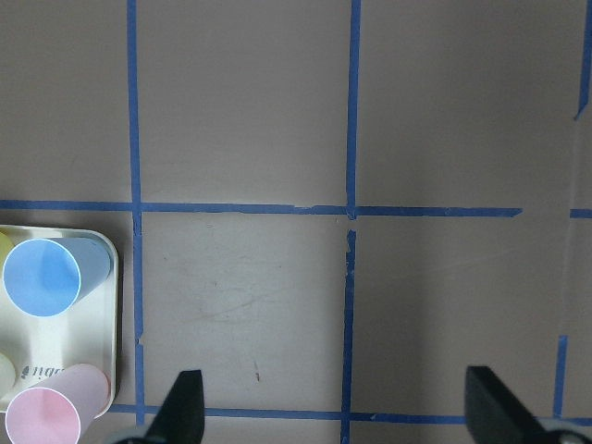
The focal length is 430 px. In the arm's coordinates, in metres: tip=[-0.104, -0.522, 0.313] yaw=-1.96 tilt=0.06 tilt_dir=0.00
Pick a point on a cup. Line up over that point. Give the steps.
Cup: pixel (52, 412)
Going straight down, the gripper lands at: (319, 259)
Error right in the picture ≈ -0.294 m
Error up in the picture ≈ -0.159 m
Picture right, in the arm's axes = (cos(yaw), sin(yaw)) = (cos(-1.96), sin(-1.96)) = (-0.379, -0.925)
Picture up, in the arm's axes = (-sin(yaw), cos(yaw)) = (0.925, -0.379)
Move = error right × picture right + error up × picture up = -0.294 × (-0.379, -0.925) + (-0.159) × (0.925, -0.379) = (-0.036, 0.332) m
New position = tip + move = (-0.104, -0.522) + (-0.036, 0.332) = (-0.140, -0.190) m
Length of the move = √((-0.036)² + 0.332²) = 0.334 m
Lined up already (within 0.02 m)? 0.334 ≥ 0.02, so no
